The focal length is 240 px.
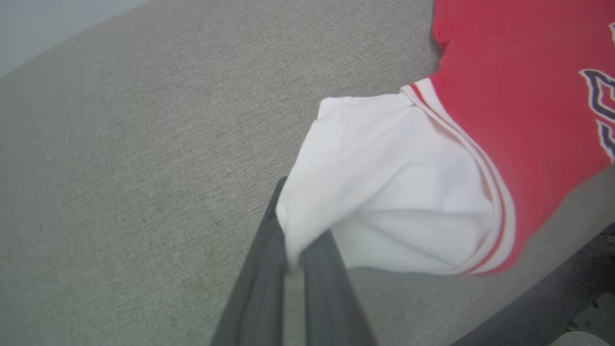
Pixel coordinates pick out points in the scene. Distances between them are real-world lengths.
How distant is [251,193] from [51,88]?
29.8 centimetres

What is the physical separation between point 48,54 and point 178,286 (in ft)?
1.266

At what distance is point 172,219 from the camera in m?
0.163

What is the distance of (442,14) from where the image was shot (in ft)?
0.692

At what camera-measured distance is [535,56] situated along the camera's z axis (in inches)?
7.09

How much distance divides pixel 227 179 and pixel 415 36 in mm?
200

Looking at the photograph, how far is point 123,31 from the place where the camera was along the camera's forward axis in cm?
28.6

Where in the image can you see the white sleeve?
(384, 192)

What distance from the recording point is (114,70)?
0.246 meters

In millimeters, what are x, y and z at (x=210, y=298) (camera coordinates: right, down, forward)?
(-60, 83, 144)

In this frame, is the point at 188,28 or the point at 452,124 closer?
the point at 452,124

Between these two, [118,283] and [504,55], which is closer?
[118,283]

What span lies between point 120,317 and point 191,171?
0.104m

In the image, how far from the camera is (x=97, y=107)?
0.222 meters

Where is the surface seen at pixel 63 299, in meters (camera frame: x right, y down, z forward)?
(-0.167, 0.091, 0.150)

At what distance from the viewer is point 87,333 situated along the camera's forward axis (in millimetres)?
141

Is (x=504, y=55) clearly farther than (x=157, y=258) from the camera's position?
Yes

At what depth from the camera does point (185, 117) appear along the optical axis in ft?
0.649
